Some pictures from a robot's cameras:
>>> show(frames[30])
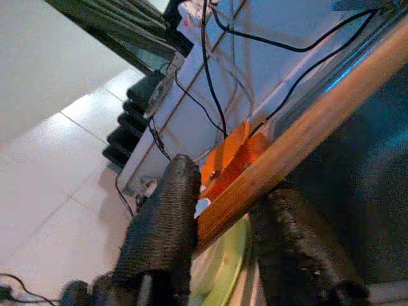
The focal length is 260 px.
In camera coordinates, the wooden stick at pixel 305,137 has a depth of 0.077 meters.
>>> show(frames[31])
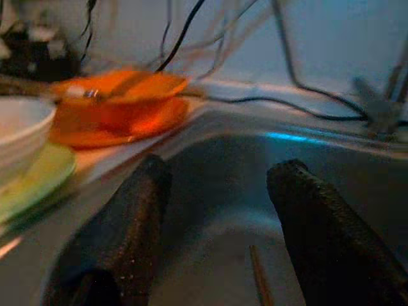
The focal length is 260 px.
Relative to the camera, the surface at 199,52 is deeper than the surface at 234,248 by 0.070 meters.
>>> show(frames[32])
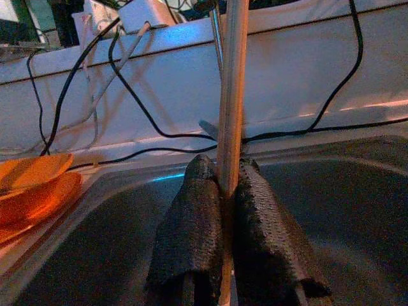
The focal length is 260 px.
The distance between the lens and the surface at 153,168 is 0.474 meters.
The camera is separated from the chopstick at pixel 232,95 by 0.079 meters.
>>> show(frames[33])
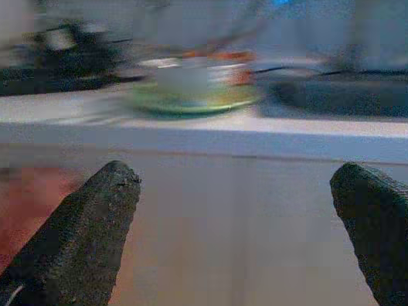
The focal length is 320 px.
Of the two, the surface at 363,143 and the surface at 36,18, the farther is the surface at 36,18.
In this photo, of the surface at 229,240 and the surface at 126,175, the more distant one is the surface at 229,240.
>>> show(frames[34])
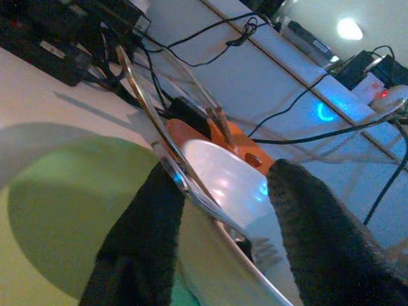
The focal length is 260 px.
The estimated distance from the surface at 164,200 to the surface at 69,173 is 0.121 meters.
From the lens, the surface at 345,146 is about 0.480 meters away.
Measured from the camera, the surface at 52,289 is 0.111 meters away.
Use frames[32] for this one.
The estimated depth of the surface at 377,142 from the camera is 0.400 meters.
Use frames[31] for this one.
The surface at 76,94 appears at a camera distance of 0.354 meters.
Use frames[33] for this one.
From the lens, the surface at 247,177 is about 0.426 meters away.
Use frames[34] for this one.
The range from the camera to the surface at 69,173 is 0.167 meters.
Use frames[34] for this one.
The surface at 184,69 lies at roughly 0.521 meters from the camera.
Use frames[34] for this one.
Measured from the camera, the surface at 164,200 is 0.072 meters away.
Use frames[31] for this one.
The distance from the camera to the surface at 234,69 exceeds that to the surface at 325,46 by 0.091 meters.
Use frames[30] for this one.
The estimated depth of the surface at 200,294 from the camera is 0.315 meters.
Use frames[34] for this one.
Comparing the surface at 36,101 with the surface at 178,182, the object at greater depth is the surface at 36,101.
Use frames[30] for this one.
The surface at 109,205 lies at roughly 0.899 meters from the camera.
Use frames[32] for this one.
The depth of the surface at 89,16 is 0.441 meters.
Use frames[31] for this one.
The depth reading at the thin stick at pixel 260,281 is 0.347 meters.
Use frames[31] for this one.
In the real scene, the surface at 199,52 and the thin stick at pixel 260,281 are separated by 0.382 meters, point to point.
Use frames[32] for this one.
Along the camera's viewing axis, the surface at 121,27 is 0.425 meters out.
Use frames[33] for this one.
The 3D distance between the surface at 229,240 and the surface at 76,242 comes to 0.435 meters.
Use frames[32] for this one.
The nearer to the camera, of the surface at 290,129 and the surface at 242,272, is the surface at 242,272.
